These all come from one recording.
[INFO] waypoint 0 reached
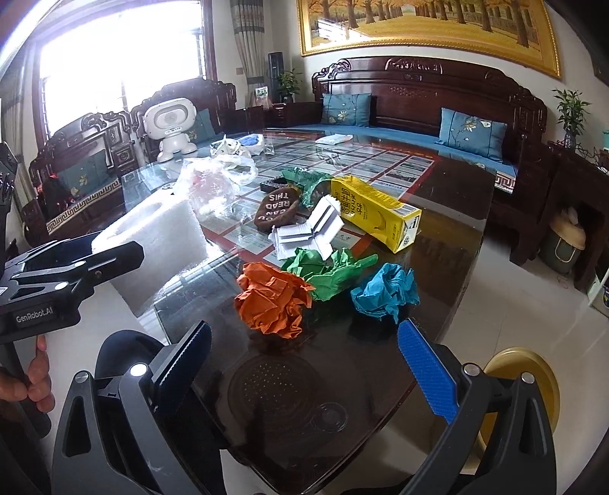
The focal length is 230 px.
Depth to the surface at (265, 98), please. 74.8 inches
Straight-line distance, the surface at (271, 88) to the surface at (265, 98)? 8.6 inches
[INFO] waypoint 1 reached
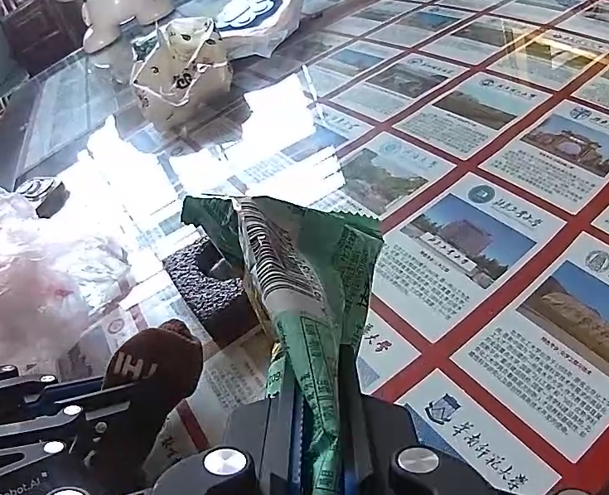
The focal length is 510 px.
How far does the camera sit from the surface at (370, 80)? 16.4 inches
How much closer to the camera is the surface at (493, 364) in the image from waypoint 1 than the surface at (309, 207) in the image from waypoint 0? 4.6 inches
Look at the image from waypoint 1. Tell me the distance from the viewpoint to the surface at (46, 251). 10.1 inches
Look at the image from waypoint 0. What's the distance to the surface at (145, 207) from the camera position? 6.6 inches
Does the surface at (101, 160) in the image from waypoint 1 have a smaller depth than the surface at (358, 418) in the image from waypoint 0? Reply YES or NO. NO
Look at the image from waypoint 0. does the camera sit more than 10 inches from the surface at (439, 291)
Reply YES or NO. NO
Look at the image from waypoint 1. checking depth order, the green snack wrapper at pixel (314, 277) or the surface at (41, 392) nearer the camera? the green snack wrapper at pixel (314, 277)
